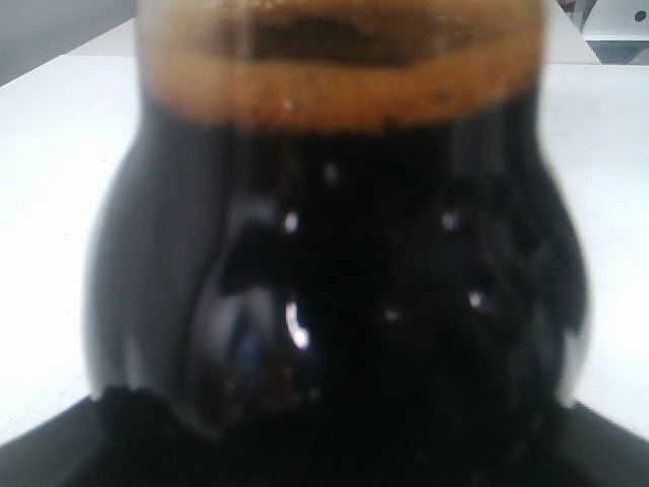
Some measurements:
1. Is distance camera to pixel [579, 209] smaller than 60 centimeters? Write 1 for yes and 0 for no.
1
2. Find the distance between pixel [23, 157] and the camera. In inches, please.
16.8 inches
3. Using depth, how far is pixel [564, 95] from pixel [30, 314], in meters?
0.467 meters
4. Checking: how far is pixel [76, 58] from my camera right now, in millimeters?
644 millimeters
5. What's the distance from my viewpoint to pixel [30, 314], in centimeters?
27.7 centimeters
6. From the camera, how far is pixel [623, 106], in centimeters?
44.8 centimeters
